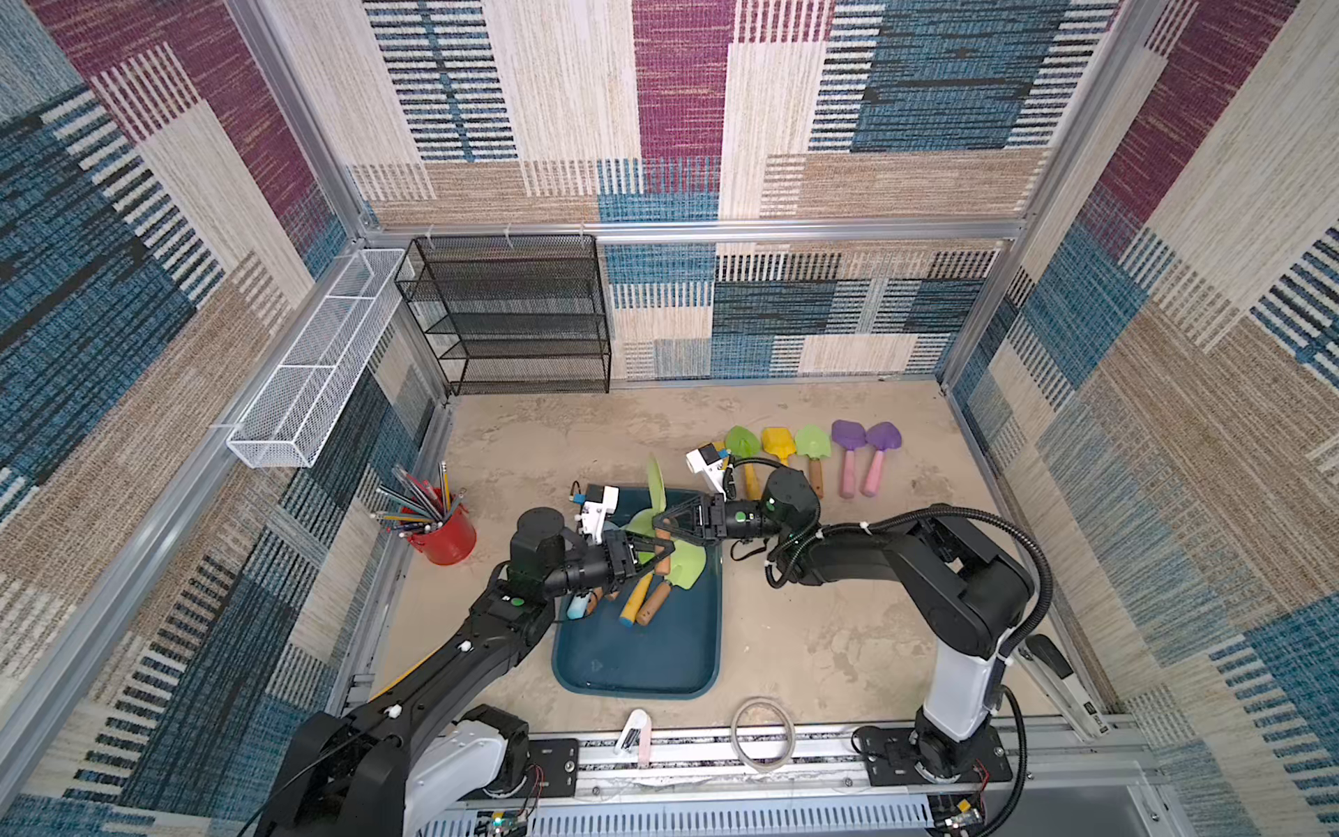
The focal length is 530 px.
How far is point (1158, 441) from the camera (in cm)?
72.5
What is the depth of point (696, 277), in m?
1.07
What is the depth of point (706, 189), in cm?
91.6
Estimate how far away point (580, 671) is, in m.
0.83
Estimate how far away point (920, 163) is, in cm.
88.8
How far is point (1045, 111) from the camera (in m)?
0.83
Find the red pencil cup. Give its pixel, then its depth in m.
(459, 530), 0.981 m
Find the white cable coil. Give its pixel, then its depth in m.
(760, 769), 0.743 m
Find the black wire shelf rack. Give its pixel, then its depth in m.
(495, 312), 1.110 m
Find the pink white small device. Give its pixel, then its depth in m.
(634, 743), 0.757 m
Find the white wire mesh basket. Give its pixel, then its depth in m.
(291, 419), 0.718 m
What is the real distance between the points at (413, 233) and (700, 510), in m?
0.71
